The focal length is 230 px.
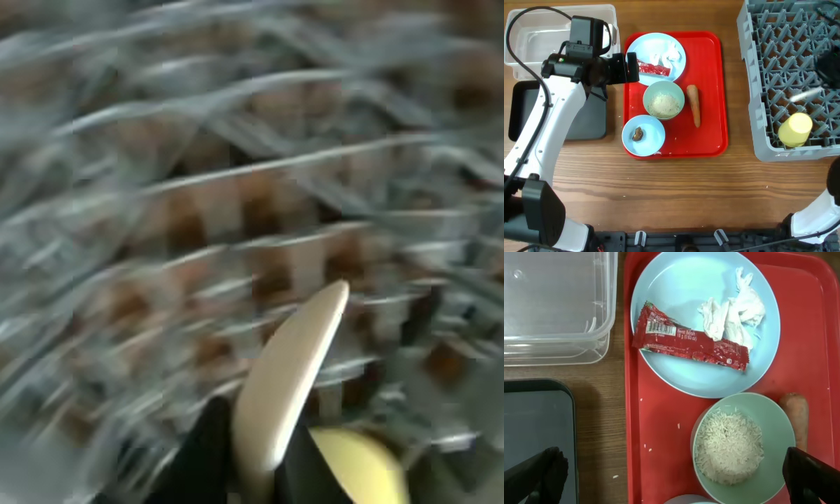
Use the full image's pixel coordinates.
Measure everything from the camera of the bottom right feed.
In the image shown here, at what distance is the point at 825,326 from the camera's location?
0.32 meters

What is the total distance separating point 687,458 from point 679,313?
172mm

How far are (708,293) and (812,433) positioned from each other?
0.777ft

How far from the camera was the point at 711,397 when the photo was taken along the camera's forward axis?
0.846 feet

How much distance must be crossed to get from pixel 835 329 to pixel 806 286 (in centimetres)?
7.3

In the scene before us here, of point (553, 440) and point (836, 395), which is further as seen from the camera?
point (836, 395)

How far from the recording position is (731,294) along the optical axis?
0.944 feet

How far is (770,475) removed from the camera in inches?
10.06

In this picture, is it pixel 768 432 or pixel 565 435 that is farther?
pixel 768 432

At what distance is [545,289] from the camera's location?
0.25 m

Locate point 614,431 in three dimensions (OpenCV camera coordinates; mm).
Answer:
(-64, 60, 254)

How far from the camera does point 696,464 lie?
0.24 m

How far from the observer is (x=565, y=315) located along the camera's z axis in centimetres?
24.8

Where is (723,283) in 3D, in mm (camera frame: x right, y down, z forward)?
(65, -119, 286)

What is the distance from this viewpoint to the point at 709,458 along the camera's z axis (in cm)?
25.6

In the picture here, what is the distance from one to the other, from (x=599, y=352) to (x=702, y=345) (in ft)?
0.37

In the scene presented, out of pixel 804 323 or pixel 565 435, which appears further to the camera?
pixel 804 323

